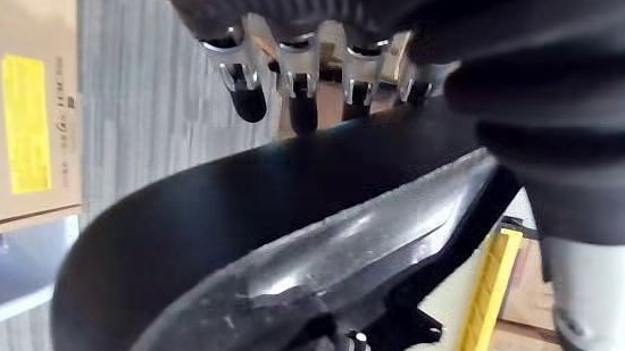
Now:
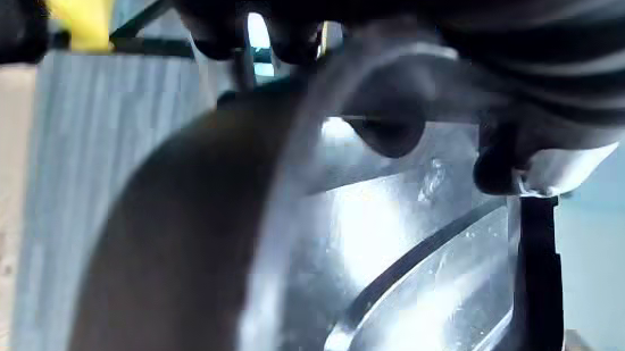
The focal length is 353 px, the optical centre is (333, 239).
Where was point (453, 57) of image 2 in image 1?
moved
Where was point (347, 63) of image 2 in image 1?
moved
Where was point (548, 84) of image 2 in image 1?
on the gripper
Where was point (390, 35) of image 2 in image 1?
moved
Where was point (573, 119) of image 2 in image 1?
on the gripper
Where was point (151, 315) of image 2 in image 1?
on the gripper
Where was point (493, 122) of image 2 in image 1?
on the gripper
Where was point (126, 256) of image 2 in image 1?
on the gripper
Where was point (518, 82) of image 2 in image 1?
on the gripper
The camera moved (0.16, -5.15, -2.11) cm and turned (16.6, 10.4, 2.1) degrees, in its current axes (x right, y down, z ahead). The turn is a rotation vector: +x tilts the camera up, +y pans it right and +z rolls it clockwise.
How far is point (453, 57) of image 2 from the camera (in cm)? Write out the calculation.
In image 1: it moved, so can't triangulate
Depth ≈ 6.3 cm
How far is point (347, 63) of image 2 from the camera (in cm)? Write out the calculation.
In image 1: it moved, so can't triangulate
Depth ≈ 5.5 cm
